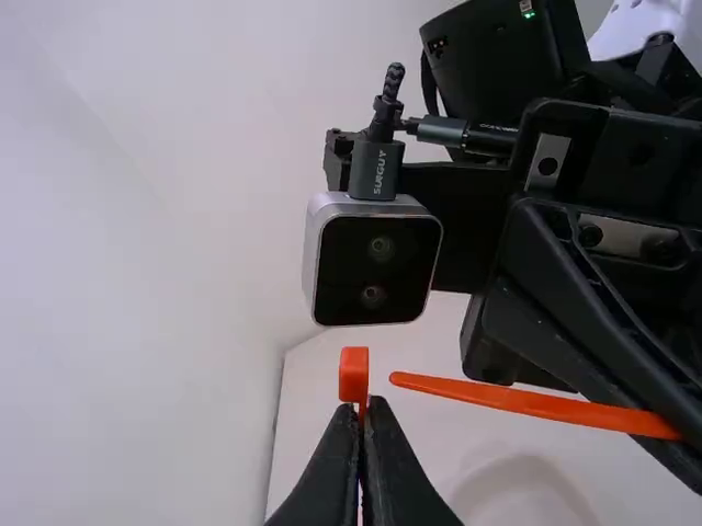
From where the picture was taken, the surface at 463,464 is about 53.2 cm away.
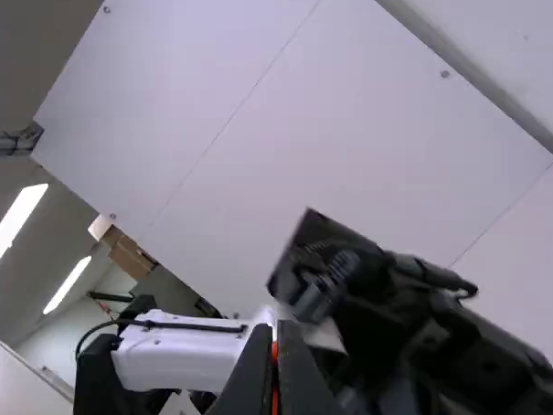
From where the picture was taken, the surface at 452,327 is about 16.2 cm away.
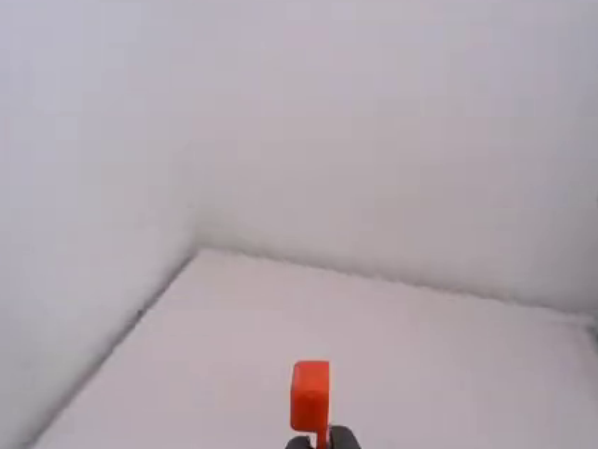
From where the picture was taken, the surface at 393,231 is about 95.5 cm away.
